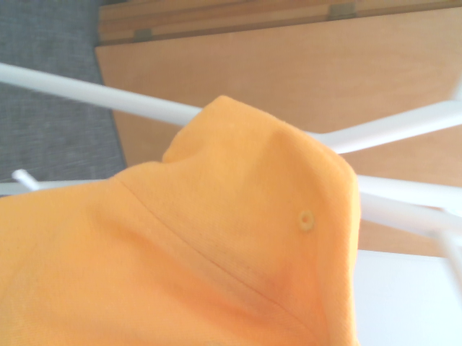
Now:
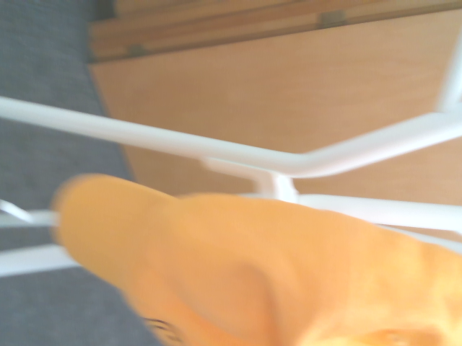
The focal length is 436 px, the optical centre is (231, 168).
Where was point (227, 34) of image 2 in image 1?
[236, 23]
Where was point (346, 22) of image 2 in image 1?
[355, 15]
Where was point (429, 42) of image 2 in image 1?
[437, 39]
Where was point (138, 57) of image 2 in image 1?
[146, 41]
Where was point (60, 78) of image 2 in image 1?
[68, 59]
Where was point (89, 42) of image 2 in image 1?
[97, 24]
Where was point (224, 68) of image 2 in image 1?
[232, 56]
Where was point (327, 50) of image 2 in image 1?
[335, 42]
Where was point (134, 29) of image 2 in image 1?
[143, 14]
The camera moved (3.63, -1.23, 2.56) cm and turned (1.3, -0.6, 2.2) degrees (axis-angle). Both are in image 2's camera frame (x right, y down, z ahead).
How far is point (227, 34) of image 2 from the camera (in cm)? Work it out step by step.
Match in image 1: (236, 23)
Lens distortion: small
Without the rotation = (236, 23) rotated by (-1.3, 0.6, -2.2) degrees = (235, 34)
Shift in x = 235 - 227 = 8 px, too small to triangulate
Depth ≈ 190.6 cm
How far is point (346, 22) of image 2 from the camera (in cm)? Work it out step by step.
Match in image 1: (355, 15)
Lens distortion: small
Without the rotation = (355, 15) rotated by (-1.3, 0.6, -2.2) degrees = (353, 21)
Shift in x = 353 - 346 = 7 px, too small to triangulate
Depth ≈ 169.9 cm
